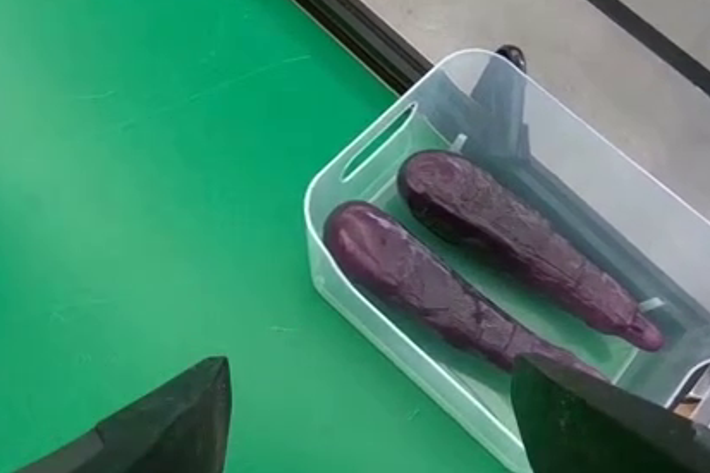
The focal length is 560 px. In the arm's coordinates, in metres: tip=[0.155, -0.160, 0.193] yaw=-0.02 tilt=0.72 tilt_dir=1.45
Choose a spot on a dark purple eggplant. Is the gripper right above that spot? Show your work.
Dark purple eggplant: pixel (470, 210)
Spot straight below the gripper: (297, 456)
Gap right in the image ≈ 0.089 m
Gap up in the image ≈ 0.124 m
Image right, in the arm's axes = (cos(yaw), sin(yaw)) = (cos(-0.02), sin(-0.02)) = (1.000, -0.020)
Image up, in the arm's axes = (-sin(yaw), cos(yaw)) = (0.020, 1.000)
Move = gap right × image right + gap up × image up = 0.089 × (1.000, -0.020) + 0.124 × (0.020, 1.000) = (0.091, 0.122) m
Target = tip + move = (0.155, -0.160) + (0.091, 0.122) = (0.246, -0.038) m
Distance to move = √(0.091² + 0.122²) = 0.152 m
Lined up (within 0.02 m)? 0.152 ≥ 0.02, so no
